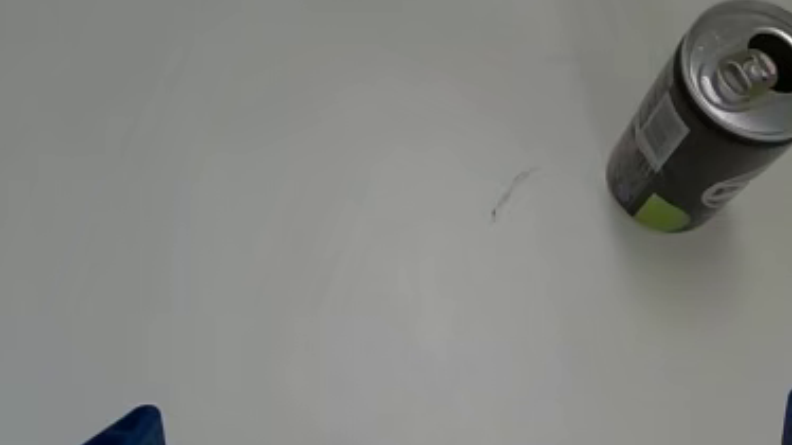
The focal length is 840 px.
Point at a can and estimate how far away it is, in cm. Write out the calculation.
Location: (733, 92)
Edges: (661, 74), (770, 161)
Apparent size = √((770 − 661)² + (161 − 74)²) = 139 px
True size ≈ 4.7 cm
Depth = focal length × true size ÷ apparent size = 840 × 4.7 ÷ 139 = 28.4 cm
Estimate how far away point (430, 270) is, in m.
0.334
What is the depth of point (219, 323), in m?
0.312
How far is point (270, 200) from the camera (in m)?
0.333
